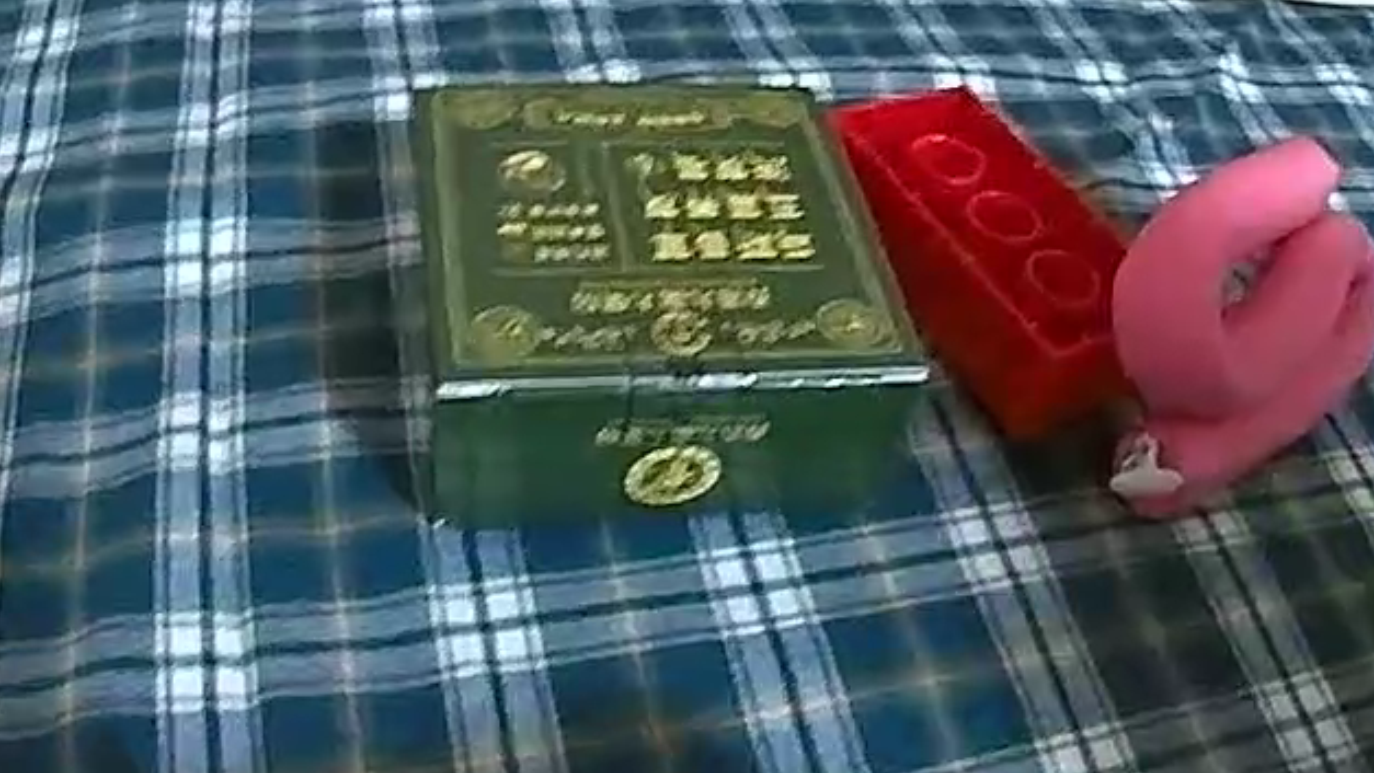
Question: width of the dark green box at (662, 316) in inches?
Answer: I'd estimate 2.5 inches.

